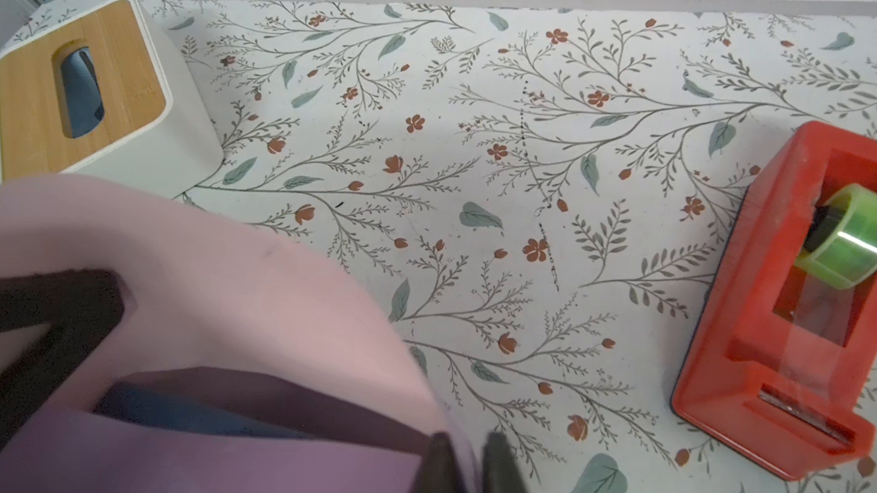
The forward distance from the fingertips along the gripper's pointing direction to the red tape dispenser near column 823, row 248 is 9.9 cm.
